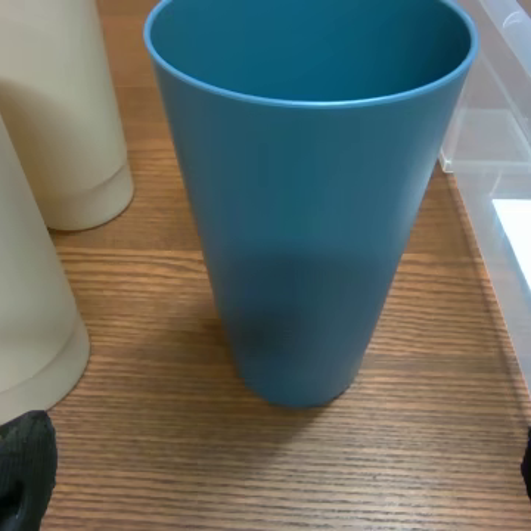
Straight-line range from the fingertips to the blue cup at [310, 83]: 13.2 cm.
